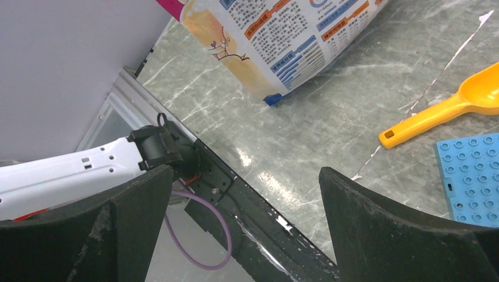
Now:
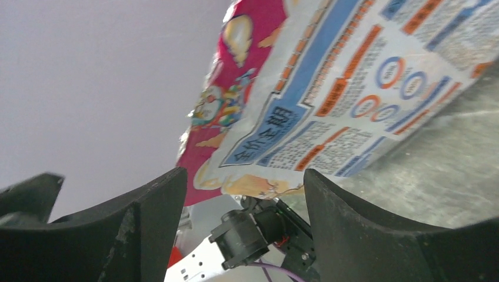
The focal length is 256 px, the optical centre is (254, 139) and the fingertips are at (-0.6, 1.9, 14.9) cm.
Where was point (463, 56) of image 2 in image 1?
out of view
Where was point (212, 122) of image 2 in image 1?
out of view
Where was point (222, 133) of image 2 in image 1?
out of view
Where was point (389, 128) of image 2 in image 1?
[319, 25]
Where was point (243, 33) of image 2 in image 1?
out of view
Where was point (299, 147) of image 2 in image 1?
[256, 4]
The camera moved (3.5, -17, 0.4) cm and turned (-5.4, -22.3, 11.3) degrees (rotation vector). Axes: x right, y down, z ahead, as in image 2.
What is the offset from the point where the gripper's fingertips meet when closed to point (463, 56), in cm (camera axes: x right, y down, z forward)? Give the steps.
Match in image 1: out of view, so can't triangulate
Depth by eye: about 19.9 cm
Right of the camera: about 16.6 cm
Down from the camera: about -6.6 cm
Offset = (right, down, depth) - fingertips = (16.6, -6.6, 19.9) - (-0.6, 1.9, 14.9) = (17.2, -8.5, 5.0) cm
Would closing now pinch that exact spot? no
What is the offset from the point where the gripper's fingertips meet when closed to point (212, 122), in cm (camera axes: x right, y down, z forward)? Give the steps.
Match in image 1: out of view, so can't triangulate
Depth by eye: about 16.5 cm
Right of the camera = (x - centre x) * depth / focal length = (212 - 254) * 16.5 / 256 = -2.7 cm
Down from the camera = (y - centre y) * depth / focal length = (122 - 139) * 16.5 / 256 = -1.1 cm
Offset = (right, down, depth) - fingertips = (-2.7, -1.1, 16.5) - (-0.6, 1.9, 14.9) = (-2.1, -3.0, 1.6) cm
Would closing now pinch that exact spot? no
